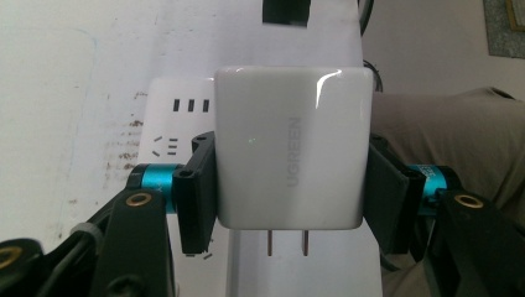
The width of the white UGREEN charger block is 50 millimeters.
